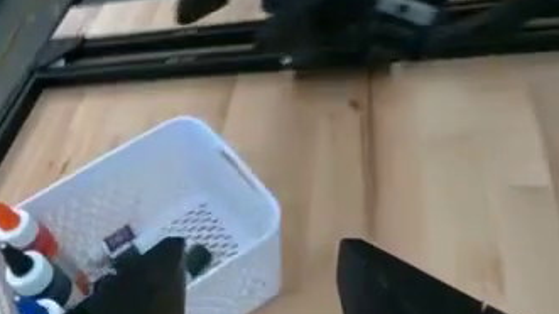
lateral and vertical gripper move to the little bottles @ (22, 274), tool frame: 13.3 cm to the left; 12.4 cm down.
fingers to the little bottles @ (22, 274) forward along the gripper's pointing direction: 20.6 cm.
